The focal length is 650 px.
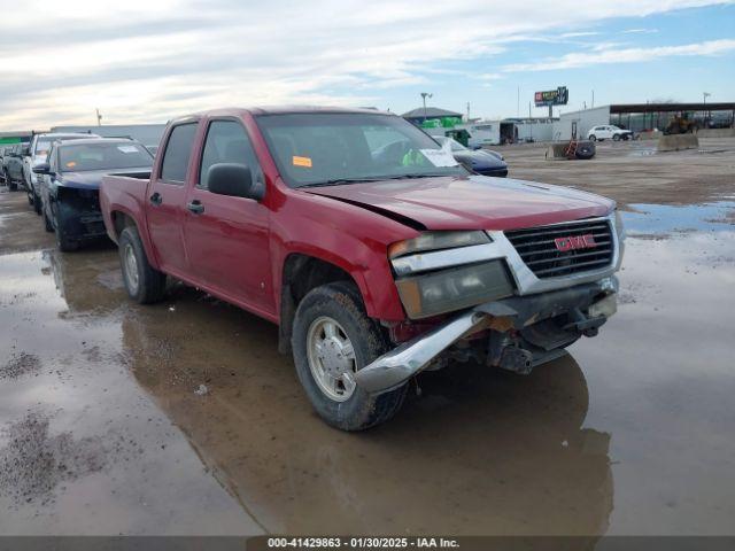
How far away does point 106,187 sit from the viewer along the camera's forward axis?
276 inches

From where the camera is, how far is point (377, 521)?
293cm

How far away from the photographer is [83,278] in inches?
323

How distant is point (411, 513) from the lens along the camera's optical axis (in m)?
2.97

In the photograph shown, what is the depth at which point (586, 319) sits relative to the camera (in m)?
3.56

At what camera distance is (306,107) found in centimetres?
493

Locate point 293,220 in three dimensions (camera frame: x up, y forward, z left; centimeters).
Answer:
(32, 385, 44)

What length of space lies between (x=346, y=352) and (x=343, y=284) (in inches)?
15.3

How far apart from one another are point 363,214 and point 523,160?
1201 inches

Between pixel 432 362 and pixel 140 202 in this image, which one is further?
pixel 140 202

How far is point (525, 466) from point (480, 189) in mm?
1705

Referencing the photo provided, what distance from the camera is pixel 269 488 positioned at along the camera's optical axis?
3.22 m

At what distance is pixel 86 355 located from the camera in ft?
17.3

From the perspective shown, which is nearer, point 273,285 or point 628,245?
point 273,285

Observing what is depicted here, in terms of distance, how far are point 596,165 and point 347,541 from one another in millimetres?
23602

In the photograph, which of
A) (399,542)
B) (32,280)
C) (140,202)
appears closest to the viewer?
(399,542)

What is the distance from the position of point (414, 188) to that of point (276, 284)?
106 centimetres

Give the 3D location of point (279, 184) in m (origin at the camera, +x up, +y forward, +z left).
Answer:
(0.58, 4.10, 0.55)

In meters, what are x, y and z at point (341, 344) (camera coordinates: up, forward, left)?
(-0.39, 3.66, 0.15)

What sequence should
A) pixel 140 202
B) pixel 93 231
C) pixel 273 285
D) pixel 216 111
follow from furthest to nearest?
pixel 93 231
pixel 140 202
pixel 216 111
pixel 273 285

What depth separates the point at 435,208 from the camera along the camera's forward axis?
3467mm

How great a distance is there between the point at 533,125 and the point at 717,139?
2405 cm

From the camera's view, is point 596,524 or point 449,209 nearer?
point 596,524
